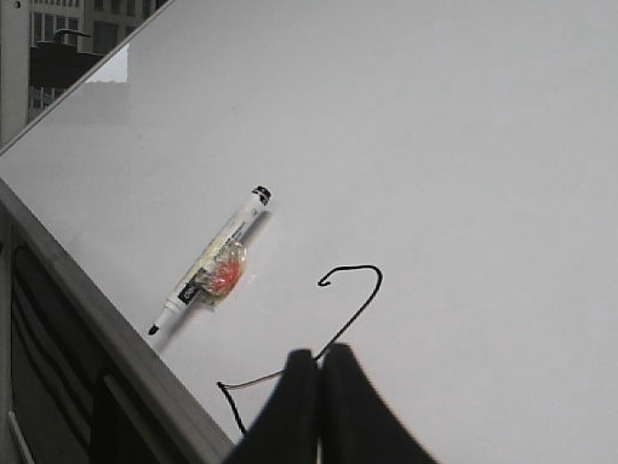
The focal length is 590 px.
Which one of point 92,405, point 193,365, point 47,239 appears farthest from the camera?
point 47,239

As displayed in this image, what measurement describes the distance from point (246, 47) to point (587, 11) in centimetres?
39.0

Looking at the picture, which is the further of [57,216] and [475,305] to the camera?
[57,216]

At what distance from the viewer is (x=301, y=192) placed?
1.552 feet

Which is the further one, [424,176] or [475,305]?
[424,176]

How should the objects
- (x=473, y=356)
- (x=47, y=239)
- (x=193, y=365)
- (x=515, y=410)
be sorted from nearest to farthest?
(x=515, y=410), (x=473, y=356), (x=193, y=365), (x=47, y=239)

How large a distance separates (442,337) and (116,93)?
2.137 ft

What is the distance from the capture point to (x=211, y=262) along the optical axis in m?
0.438

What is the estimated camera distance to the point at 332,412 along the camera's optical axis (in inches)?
3.45

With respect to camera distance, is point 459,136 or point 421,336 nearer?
point 421,336

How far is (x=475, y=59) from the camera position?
0.469 m

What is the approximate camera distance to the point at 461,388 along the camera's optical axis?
0.302 metres

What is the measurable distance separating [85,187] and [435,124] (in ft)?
1.372

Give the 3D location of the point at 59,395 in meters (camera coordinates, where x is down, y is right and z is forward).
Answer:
(0.193, -0.294, 0.714)

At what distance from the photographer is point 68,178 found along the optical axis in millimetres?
715

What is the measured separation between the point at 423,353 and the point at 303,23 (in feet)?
1.524

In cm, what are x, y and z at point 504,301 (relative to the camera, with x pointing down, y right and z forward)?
(3.7, 10.6, 32.0)

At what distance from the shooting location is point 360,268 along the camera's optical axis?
388 millimetres

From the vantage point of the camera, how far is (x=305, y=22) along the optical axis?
66.8cm

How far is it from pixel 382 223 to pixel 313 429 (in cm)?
32.6

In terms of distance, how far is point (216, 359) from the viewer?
1.308ft

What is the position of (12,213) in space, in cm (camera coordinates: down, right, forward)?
(-2.2, -35.4, 72.3)

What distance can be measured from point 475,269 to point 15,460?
108.8 cm
